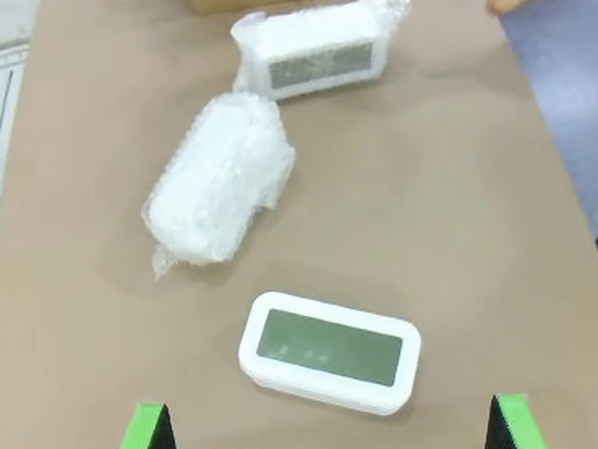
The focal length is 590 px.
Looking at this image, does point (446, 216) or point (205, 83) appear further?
point (205, 83)

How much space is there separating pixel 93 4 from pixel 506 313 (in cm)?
65.4

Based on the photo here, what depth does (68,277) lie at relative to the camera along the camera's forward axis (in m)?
0.539

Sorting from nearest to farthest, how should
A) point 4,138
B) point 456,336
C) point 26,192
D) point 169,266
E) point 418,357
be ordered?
point 418,357 → point 456,336 → point 169,266 → point 26,192 → point 4,138

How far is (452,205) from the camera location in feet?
1.805

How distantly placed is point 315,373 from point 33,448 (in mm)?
264

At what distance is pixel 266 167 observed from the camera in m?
0.515

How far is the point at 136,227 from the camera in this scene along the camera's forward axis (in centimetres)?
56.3

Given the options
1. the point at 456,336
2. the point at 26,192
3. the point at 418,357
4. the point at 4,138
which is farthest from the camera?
the point at 4,138

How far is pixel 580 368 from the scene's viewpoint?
1.513ft

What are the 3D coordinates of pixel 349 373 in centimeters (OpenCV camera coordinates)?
(3.7, 11.2, 43.1)

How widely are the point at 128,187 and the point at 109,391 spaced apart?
21.0 cm

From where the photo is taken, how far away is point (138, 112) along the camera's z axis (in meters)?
0.635

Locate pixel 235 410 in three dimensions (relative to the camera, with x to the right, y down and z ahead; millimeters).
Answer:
(-53, 154, 469)

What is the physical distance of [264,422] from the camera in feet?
1.517

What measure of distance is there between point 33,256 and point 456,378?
0.420 m

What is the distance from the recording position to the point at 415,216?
0.547 m

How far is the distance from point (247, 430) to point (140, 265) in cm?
18.7

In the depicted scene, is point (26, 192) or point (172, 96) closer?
point (26, 192)

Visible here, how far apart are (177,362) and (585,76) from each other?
1.835m

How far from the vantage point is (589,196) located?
1.592 m

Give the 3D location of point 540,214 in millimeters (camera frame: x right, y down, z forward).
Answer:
(233, -11, 538)

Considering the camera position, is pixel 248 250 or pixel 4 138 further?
pixel 4 138
